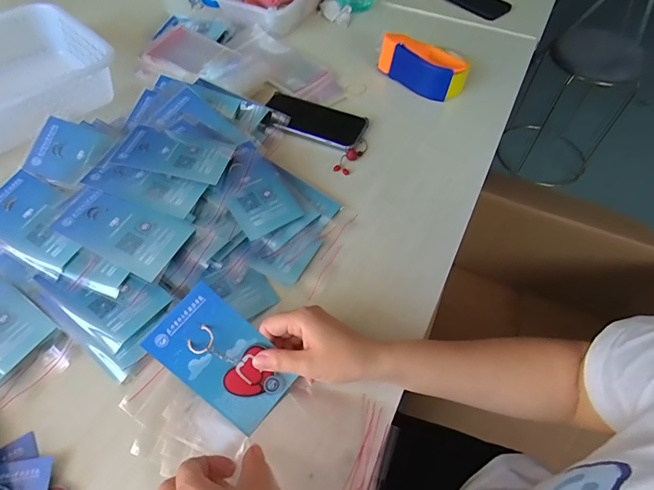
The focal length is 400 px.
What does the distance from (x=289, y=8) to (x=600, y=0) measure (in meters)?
1.520

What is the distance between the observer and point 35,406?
39.6cm

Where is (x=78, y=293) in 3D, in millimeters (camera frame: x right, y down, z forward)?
(-269, 53, 434)

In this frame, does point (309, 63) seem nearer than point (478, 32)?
Yes

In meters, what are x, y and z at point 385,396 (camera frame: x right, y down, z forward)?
(0.059, 0.153, 0.404)

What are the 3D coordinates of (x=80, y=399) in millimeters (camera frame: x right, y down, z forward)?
(-246, 154, 398)

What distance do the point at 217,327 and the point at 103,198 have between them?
0.224m

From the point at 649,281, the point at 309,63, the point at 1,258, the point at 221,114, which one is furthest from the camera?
the point at 649,281

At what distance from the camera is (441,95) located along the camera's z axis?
2.215 feet

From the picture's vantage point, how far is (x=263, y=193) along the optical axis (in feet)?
1.686

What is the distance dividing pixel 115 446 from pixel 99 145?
1.192ft

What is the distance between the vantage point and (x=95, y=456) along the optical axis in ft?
1.223

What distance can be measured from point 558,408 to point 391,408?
161 mm

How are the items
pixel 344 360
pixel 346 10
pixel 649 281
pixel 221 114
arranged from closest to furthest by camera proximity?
1. pixel 344 360
2. pixel 221 114
3. pixel 346 10
4. pixel 649 281

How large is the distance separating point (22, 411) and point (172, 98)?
1.383 feet

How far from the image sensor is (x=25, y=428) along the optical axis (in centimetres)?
38.5

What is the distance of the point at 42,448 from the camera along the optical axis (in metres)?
0.374

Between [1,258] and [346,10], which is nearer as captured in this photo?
[1,258]

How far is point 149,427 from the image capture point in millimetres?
389

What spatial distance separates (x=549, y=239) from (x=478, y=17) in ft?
1.927

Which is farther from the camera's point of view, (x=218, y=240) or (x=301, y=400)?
(x=218, y=240)

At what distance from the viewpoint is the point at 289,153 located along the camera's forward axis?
59.5 centimetres

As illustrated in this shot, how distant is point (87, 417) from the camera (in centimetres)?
39.0
